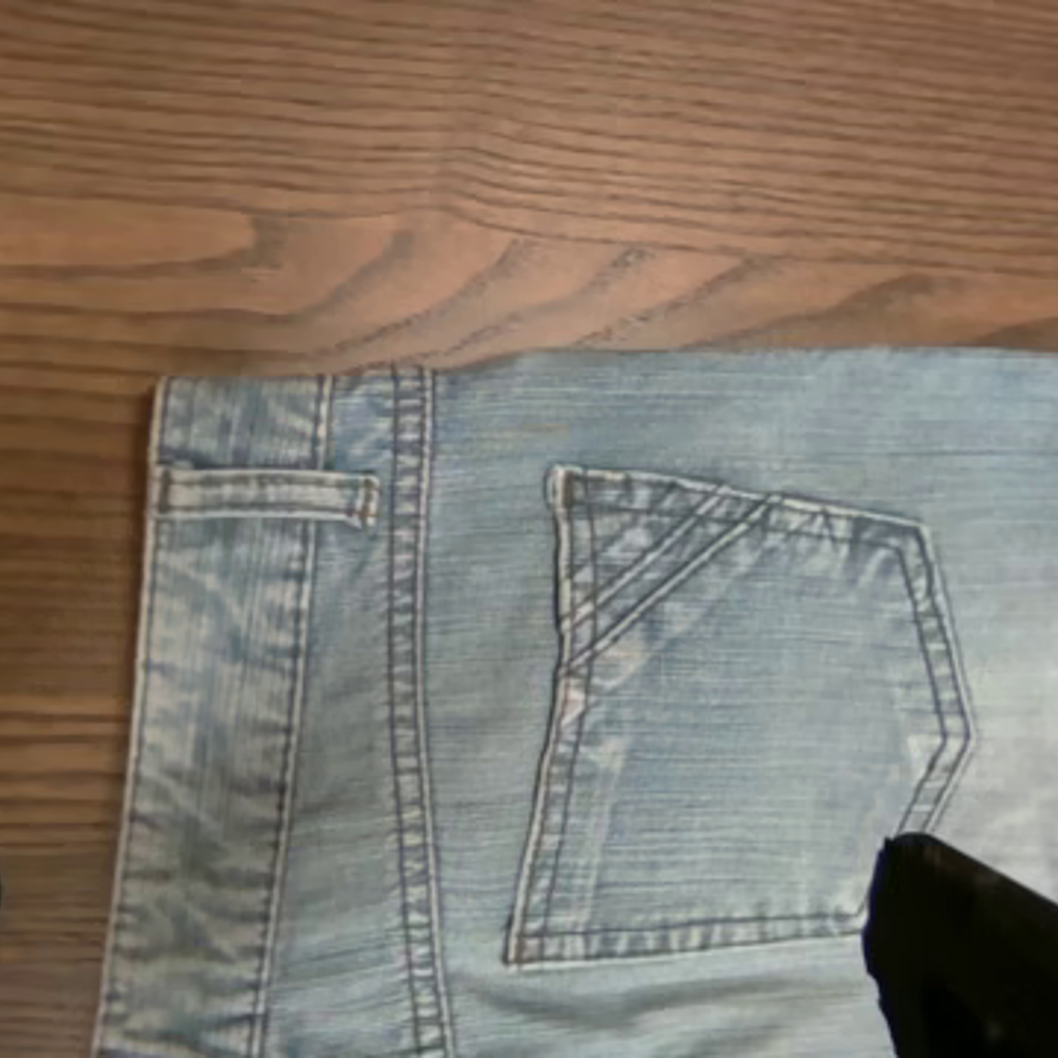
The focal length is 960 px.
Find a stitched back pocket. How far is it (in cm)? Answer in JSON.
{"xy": [759, 736], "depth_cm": 26.5}
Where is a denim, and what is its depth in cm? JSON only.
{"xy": [627, 627], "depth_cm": 25.8}
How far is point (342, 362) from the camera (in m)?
0.244
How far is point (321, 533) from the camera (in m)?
0.245
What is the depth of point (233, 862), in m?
0.246
